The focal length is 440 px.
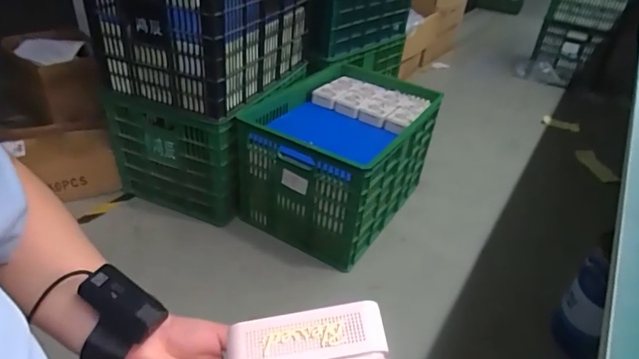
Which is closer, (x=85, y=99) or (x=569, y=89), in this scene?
(x=85, y=99)

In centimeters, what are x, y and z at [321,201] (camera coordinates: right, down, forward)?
(0.5, 6.3, 128.7)

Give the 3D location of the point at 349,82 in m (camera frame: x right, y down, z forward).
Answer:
(0.113, -0.360, 1.643)

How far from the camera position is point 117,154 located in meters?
1.50

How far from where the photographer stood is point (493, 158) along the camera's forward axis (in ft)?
6.61

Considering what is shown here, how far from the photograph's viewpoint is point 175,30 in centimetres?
116.2

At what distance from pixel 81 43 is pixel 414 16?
1.51 metres

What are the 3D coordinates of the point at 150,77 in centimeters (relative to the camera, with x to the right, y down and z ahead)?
(-48.8, -29.4, 127.5)

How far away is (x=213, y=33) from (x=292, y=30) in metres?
0.42

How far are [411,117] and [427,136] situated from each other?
0.12 meters

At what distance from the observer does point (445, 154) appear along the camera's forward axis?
2.00m

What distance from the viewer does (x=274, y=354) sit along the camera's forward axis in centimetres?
33.8

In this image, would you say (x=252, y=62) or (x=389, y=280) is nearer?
(x=252, y=62)

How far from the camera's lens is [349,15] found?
5.405ft

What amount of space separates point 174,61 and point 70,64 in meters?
0.62

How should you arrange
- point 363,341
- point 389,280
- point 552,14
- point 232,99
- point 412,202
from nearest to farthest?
point 363,341 < point 232,99 < point 389,280 < point 412,202 < point 552,14

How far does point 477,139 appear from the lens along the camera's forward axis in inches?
81.56

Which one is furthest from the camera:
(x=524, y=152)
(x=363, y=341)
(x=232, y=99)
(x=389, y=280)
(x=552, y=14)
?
(x=552, y=14)

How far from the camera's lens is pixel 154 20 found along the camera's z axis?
3.846 feet

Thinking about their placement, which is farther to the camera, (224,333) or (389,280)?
(389,280)

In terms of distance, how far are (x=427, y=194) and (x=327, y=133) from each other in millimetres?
625

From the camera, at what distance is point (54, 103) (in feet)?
5.39

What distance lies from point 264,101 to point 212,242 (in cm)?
52.3
